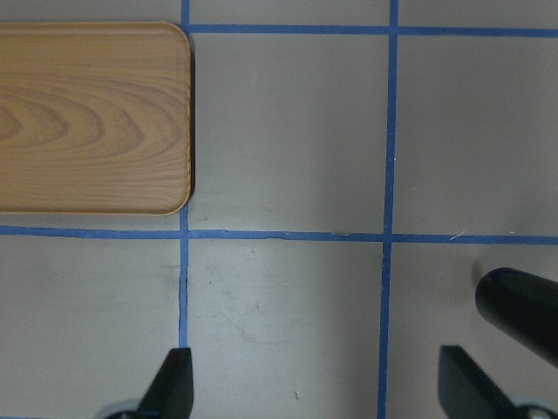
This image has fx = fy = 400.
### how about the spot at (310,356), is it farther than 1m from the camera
No

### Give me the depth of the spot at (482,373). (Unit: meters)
Approx. 0.125m

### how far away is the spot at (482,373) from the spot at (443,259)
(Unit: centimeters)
Approx. 37.4cm

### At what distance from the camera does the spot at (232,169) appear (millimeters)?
Approx. 476mm

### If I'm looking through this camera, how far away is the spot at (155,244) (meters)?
Approx. 0.482m

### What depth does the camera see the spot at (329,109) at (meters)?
Approx. 0.470m

